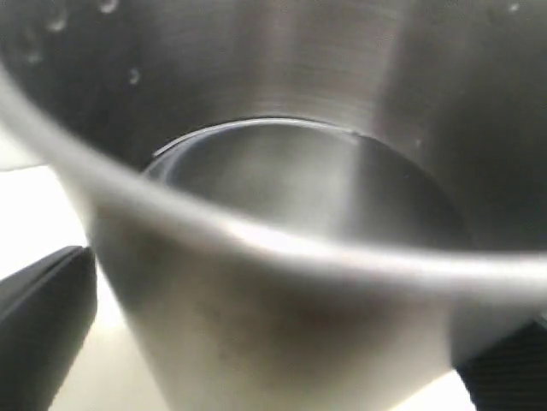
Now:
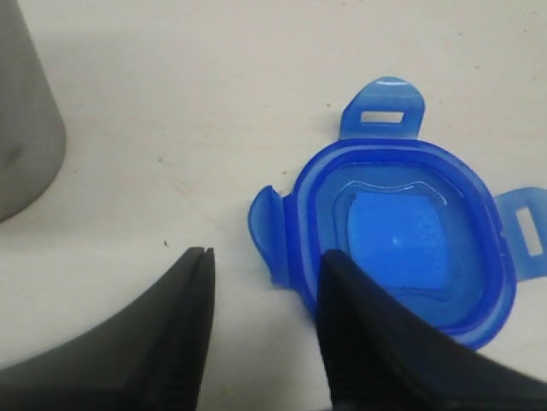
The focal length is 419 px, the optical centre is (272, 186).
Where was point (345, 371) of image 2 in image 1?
on the gripper
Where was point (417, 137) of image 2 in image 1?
out of view
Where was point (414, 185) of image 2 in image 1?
out of view
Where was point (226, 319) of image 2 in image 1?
out of view
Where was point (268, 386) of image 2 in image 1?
out of view
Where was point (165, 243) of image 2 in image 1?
out of view
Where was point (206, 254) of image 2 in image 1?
on the gripper
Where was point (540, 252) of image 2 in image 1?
out of view
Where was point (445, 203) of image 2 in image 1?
out of view
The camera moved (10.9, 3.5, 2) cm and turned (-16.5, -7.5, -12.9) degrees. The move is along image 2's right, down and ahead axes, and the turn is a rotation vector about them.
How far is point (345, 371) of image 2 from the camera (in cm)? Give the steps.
Match in image 1: it moves with the camera, so can't triangulate
Depth ≈ 9.0 cm
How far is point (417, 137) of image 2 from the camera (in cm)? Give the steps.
Match in image 1: out of view, so can't triangulate
Depth ≈ 17.8 cm
